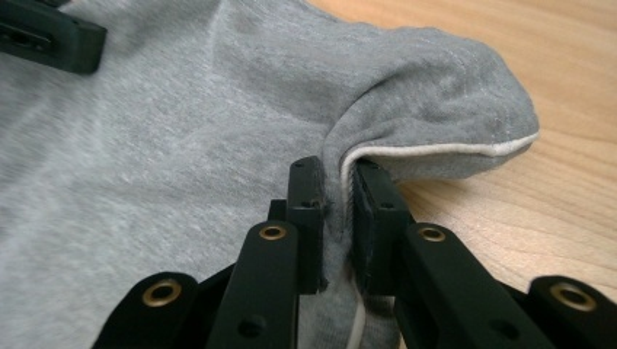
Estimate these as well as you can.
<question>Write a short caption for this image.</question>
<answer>Gripper pinching grey fabric</answer>
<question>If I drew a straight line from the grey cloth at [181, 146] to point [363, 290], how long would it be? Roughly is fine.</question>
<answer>4 in</answer>
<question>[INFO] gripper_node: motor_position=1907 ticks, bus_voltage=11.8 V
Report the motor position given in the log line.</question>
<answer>The motor position is 1907 ticks.</answer>
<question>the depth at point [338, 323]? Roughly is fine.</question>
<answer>4 in</answer>
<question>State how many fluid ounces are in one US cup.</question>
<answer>8 US fluid ounces</answer>
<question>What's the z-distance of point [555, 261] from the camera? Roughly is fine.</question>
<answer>5 in</answer>
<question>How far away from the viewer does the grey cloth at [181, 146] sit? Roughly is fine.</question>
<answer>5 in</answer>
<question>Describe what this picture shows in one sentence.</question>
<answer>A black robotic gripper pinches a fold of grey fabric with white edging, which lies on a light wood-grain surface.</answer>
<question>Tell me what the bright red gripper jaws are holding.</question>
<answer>The jaws are black; they're holding grey fabric.</answer>
